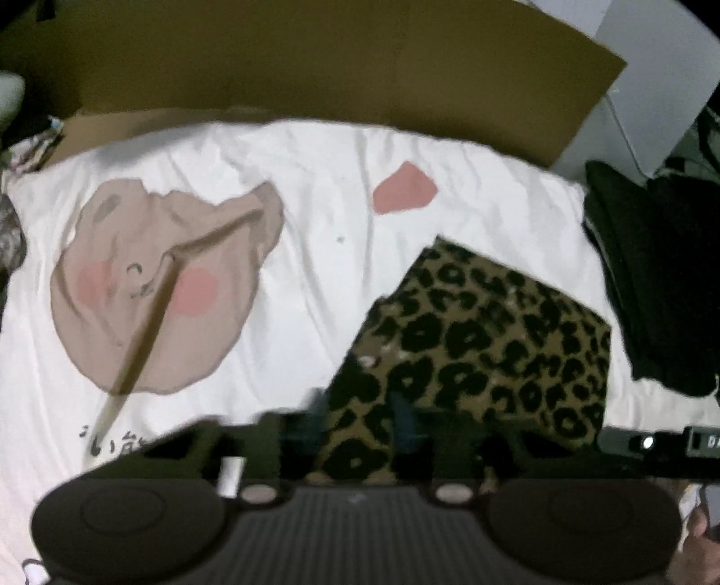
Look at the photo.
Prompt: Looking at this photo, what's the depth of the spot at (482, 442), in centimetres? Round it. Don't use digits.
Response: Eight centimetres.

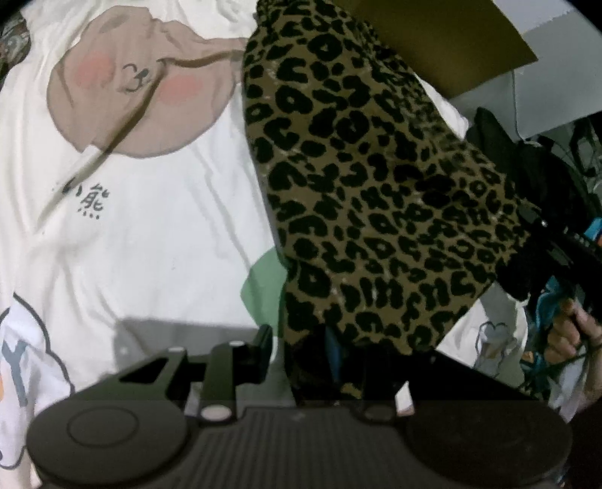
Prompt: Looking at this photo, what's the depth of the spot at (181, 61), in centimetres? Round it. Don't use digits.
Response: Twenty-one centimetres.

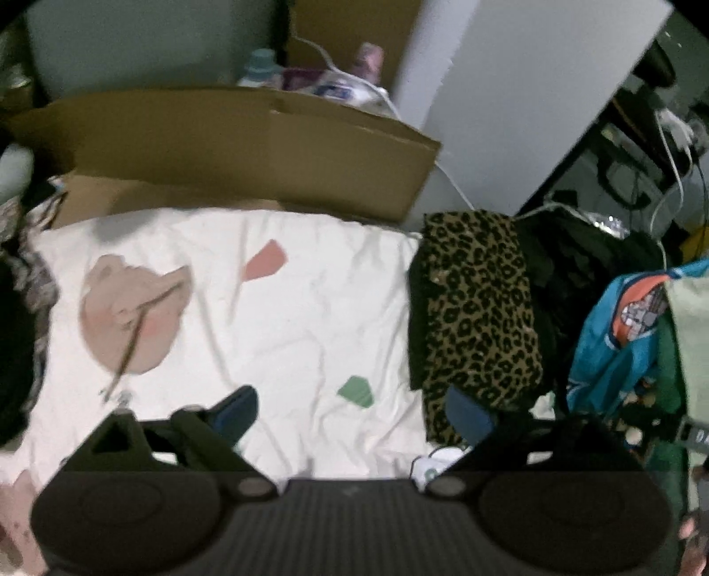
Prompt: Looking at this photo, what's the depth of the spot at (316, 75), in centimetres? Round it. Don't use digits.
Response: Forty-two centimetres.

